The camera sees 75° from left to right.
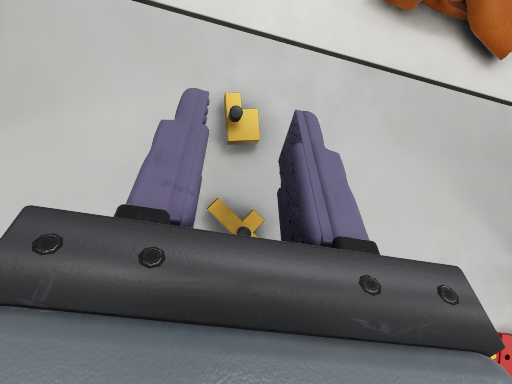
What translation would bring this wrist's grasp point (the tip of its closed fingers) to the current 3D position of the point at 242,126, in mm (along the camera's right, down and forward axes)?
(-10, -42, 210)

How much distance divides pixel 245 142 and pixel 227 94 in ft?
0.180

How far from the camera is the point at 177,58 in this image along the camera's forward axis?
373 mm

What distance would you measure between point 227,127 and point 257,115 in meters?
0.036

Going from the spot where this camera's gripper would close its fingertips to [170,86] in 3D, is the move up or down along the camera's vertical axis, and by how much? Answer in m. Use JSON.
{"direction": "up", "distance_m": 0.088}

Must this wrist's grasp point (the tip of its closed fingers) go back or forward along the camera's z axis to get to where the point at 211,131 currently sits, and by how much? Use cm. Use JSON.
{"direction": "forward", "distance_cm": 22.4}

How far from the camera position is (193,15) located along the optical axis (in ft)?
1.261

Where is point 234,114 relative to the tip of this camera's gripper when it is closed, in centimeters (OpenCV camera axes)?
(-1.8, -5.0, 19.0)

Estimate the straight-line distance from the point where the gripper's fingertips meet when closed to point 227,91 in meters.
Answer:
0.246

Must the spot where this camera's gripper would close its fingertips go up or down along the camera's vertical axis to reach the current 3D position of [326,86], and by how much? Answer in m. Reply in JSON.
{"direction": "up", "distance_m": 0.098}

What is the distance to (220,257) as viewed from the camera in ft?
0.211

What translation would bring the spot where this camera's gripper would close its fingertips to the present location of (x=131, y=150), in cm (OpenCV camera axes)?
(-13.0, -1.6, 20.8)

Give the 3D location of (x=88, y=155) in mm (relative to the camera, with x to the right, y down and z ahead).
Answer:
(-177, -38, 351)

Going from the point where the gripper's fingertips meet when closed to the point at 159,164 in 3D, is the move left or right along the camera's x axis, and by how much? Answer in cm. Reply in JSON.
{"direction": "left", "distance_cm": 2.3}

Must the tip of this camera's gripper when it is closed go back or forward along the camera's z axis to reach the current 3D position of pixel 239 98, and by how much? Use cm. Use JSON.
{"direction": "forward", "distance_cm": 21.1}

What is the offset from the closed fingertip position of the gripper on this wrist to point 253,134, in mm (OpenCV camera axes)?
(2, -33, 211)

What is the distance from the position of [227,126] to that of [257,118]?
34mm

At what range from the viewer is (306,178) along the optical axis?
108 mm

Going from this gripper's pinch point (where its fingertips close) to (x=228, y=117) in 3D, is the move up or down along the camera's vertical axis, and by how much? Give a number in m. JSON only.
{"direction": "up", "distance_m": 0.051}

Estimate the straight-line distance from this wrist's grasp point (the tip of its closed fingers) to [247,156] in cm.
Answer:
22.9
